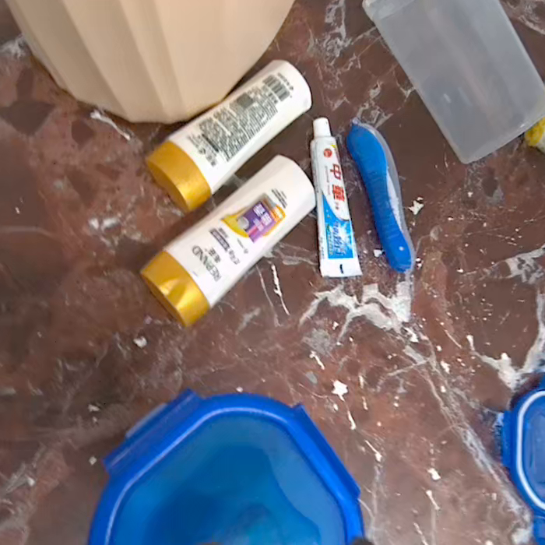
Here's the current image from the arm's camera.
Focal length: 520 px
estimated width of the white bottle at (201, 155) (meters): 0.037
straight-line distance the white bottle at (201, 155) to the blue lid at (226, 470) (meters): 0.206
